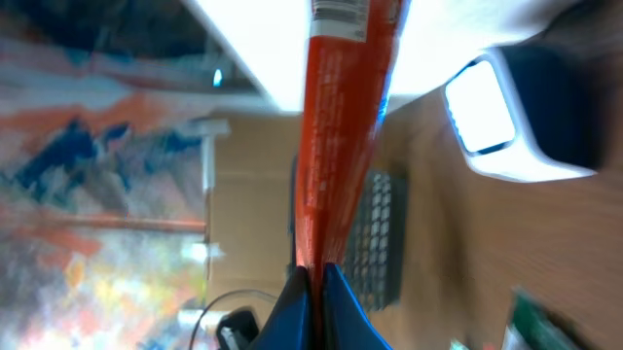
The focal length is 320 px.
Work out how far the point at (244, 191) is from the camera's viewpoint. approximately 113.9 centimetres
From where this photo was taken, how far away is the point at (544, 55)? approximately 26.7 centimetres
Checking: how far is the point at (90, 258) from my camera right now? approximately 118.3 centimetres
